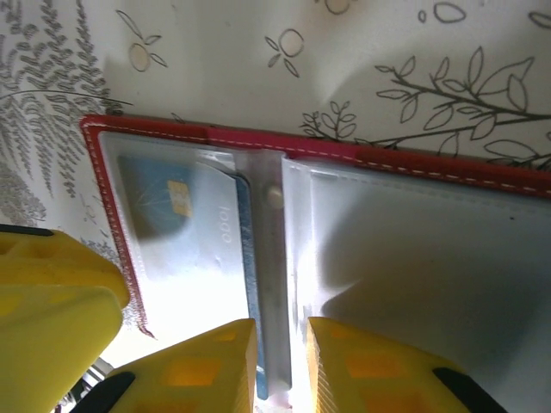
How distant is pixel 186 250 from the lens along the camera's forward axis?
11.5cm

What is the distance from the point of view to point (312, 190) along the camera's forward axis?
3.14 inches

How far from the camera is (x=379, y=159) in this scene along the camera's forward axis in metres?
0.07

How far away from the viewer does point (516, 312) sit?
6.7cm

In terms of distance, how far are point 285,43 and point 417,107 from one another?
0.03 metres

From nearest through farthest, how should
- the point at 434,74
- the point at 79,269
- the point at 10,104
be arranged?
the point at 434,74 < the point at 79,269 < the point at 10,104

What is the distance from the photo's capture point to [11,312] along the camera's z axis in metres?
0.09

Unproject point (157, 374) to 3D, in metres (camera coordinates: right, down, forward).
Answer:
(-0.023, 0.032, 0.063)

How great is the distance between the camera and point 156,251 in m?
0.12

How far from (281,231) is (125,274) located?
0.10m

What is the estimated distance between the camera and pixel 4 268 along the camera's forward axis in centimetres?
10.3

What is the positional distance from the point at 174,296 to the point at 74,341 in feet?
0.14

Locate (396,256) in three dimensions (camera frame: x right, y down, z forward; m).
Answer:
(0.027, 0.011, 0.075)

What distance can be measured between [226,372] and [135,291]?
0.10m

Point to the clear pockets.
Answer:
(405, 249)

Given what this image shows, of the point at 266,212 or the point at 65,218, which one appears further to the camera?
the point at 65,218

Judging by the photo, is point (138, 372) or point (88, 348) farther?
point (88, 348)

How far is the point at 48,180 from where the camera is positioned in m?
0.17
